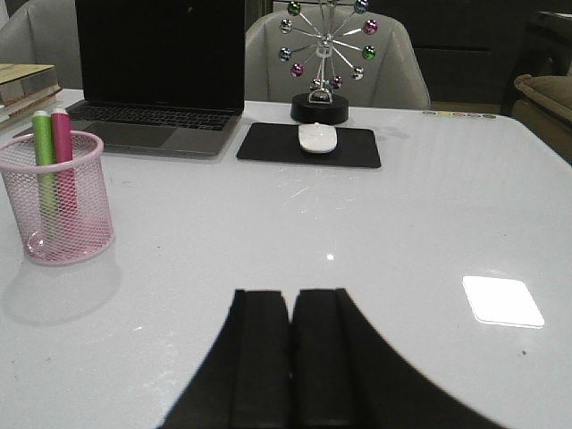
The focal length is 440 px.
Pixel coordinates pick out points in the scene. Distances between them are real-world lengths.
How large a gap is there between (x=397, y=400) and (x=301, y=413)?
0.016 m

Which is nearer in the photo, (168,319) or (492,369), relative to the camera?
(492,369)

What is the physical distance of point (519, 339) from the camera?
0.344 meters

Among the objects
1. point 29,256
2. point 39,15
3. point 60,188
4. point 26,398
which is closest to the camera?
point 26,398

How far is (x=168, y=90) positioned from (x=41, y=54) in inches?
22.42

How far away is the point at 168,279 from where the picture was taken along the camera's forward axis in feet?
1.286

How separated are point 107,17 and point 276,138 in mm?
371

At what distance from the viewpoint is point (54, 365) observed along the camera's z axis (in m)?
0.308

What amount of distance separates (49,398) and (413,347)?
25.3cm

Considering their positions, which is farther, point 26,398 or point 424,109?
point 424,109

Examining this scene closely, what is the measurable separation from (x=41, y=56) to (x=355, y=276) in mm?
1108

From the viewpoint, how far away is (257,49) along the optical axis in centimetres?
99.2

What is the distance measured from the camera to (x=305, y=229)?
0.472 metres

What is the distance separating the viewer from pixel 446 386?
0.303 metres

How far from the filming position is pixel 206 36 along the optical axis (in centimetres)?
76.4

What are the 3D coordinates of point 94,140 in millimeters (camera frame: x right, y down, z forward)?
(-178, -60, 418)

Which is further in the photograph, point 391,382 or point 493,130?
point 493,130

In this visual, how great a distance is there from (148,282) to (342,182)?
0.943 feet

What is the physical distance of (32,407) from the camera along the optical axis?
279mm

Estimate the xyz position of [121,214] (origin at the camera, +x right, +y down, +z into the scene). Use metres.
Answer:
(-0.179, 0.011, 0.487)

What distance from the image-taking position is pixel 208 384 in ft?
0.250

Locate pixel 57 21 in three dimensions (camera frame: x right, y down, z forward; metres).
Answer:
(-0.578, -0.467, 1.138)

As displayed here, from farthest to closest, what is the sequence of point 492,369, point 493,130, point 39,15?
1. point 39,15
2. point 493,130
3. point 492,369
